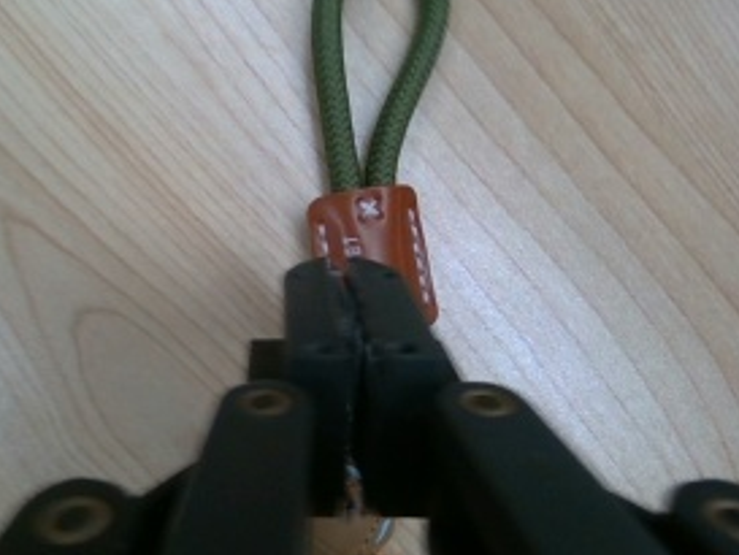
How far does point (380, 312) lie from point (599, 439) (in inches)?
3.49

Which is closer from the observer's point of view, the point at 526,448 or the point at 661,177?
the point at 526,448

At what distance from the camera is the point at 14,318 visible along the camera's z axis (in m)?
0.13

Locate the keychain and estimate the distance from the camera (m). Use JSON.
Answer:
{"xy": [372, 112], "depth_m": 0.142}

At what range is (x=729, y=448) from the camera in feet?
0.51

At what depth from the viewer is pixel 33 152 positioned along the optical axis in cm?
12.8

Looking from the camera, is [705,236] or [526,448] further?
[705,236]

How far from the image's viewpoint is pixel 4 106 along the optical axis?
127mm

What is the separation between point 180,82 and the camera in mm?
134

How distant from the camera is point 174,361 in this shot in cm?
13.3

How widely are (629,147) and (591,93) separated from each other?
0.053ft

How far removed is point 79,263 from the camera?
12.9 cm

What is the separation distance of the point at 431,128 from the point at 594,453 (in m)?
0.09

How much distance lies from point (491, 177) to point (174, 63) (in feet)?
0.27

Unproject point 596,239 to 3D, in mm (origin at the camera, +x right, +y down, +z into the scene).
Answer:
(54, -9, 152)

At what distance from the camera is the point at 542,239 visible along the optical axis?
0.15m

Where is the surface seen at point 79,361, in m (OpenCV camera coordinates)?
(-0.067, 0.020, 0.129)

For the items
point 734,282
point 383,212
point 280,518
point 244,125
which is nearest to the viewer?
point 280,518
